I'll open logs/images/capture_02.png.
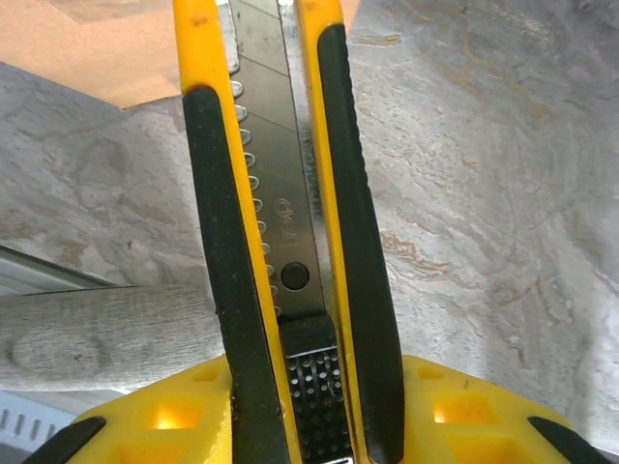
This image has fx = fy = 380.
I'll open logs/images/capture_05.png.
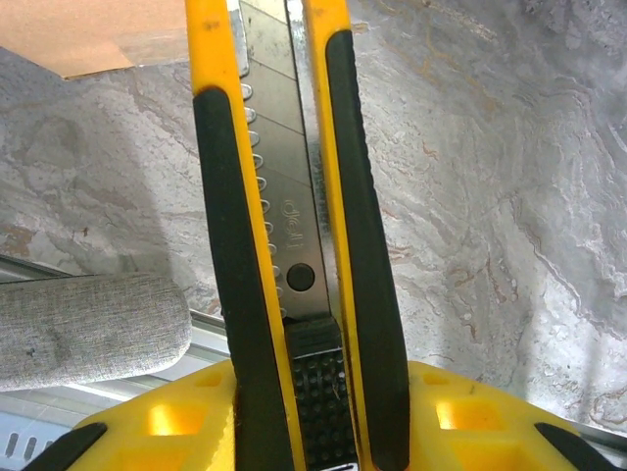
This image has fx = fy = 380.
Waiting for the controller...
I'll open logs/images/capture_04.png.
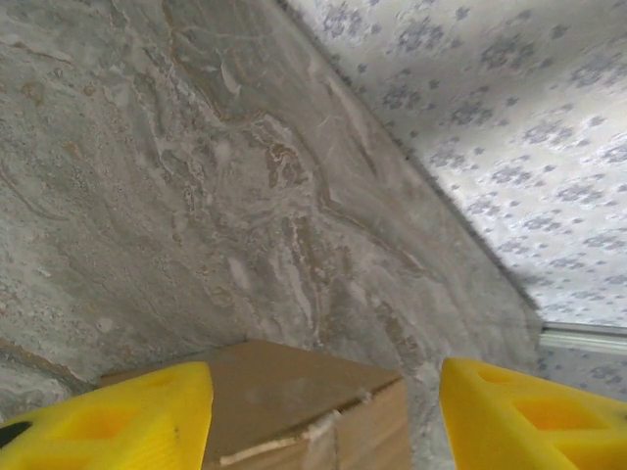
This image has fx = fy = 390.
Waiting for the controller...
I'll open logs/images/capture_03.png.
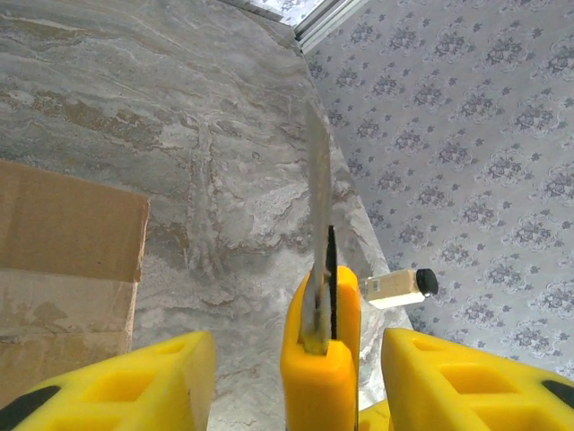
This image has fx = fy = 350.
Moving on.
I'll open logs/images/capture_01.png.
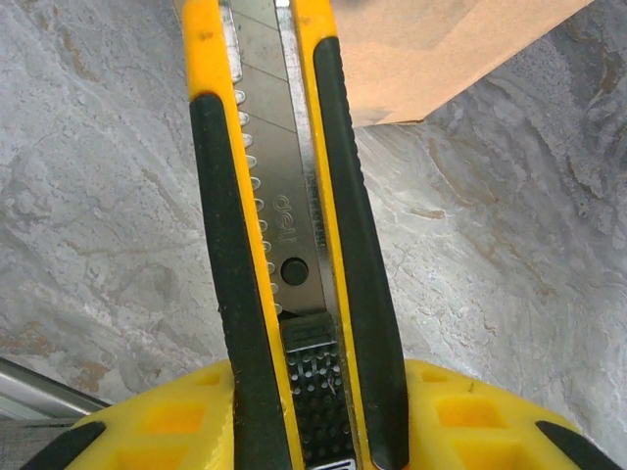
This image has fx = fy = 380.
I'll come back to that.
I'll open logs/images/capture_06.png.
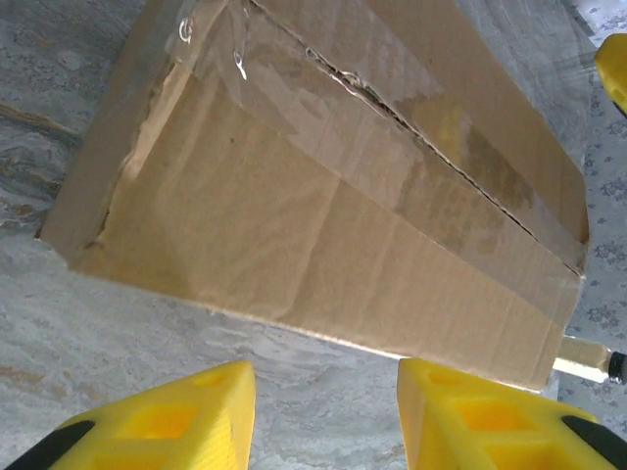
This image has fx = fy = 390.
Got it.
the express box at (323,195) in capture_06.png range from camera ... 10.4 cm
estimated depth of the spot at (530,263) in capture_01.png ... 26.7 cm
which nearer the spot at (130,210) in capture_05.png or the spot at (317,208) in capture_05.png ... The spot at (317,208) in capture_05.png
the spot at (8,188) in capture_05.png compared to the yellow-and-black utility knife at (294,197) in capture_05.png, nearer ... The yellow-and-black utility knife at (294,197) in capture_05.png
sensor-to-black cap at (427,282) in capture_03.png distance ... 51.2 cm
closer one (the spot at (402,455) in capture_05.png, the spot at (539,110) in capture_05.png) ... The spot at (402,455) in capture_05.png
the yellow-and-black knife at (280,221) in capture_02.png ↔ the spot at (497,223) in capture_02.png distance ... 19.9 cm
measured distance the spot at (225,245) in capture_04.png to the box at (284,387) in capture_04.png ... 15.7 cm
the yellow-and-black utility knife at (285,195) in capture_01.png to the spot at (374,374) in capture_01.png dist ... 4.0 cm
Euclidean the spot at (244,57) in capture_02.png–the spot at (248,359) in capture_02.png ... 5.9 cm
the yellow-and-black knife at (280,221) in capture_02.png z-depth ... 8.0 cm
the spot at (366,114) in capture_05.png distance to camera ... 23.7 cm
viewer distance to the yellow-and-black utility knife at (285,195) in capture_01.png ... 7.9 cm
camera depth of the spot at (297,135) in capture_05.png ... 7.9 cm
